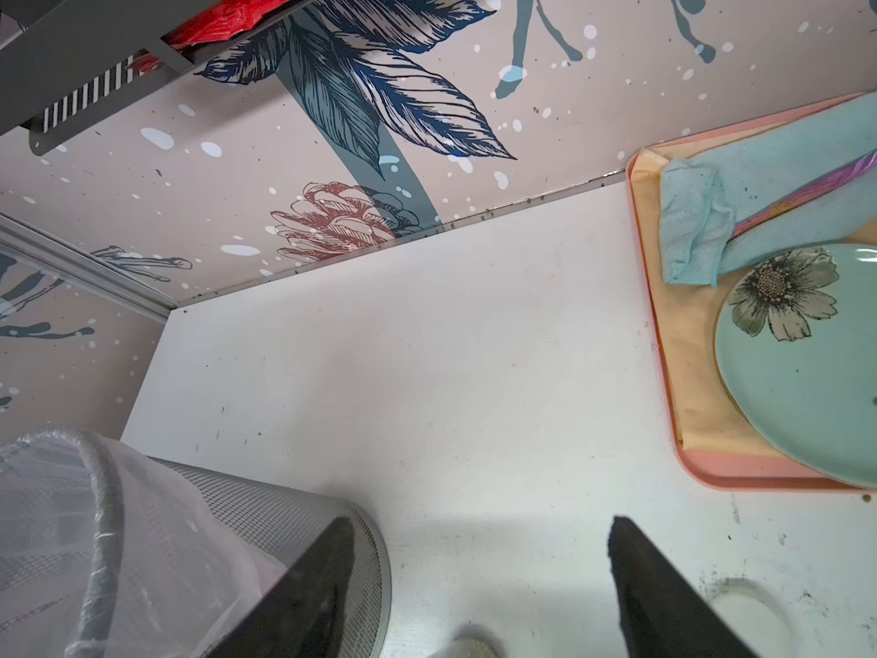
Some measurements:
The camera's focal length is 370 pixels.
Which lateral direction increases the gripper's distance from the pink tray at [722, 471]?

Left.

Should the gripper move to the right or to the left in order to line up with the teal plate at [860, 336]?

Right.

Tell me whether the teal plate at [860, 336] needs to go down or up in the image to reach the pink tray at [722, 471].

Down.

